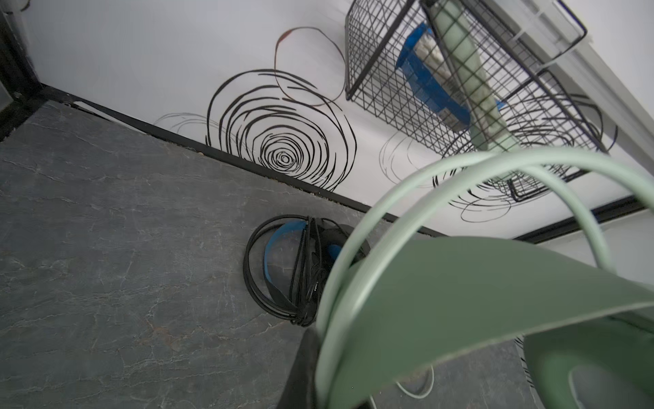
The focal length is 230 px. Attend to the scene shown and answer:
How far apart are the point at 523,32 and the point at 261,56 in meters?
0.350

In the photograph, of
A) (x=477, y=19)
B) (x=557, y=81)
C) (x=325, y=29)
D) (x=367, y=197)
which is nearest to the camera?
(x=477, y=19)

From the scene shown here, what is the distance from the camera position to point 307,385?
66mm

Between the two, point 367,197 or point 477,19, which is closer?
point 477,19

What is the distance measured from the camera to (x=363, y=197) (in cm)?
60.9

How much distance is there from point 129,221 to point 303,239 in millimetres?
279

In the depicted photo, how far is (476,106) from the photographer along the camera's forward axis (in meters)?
0.191

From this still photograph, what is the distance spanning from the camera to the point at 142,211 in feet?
1.167

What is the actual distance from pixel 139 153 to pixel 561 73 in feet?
2.187

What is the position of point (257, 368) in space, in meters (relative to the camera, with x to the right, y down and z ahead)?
(-0.099, 0.221, 0.336)

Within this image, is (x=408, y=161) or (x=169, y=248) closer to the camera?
(x=169, y=248)

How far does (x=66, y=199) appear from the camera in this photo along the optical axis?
32.0 cm

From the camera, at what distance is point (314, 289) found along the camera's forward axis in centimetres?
36.3

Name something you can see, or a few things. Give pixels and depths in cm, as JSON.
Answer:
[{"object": "black headphones", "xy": [283, 270], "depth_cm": 42.1}]

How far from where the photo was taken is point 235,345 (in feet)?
1.102

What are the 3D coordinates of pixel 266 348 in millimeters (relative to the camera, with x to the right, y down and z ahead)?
(-90, 203, 353)

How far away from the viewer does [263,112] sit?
1.426ft

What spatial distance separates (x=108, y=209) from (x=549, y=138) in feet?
2.533
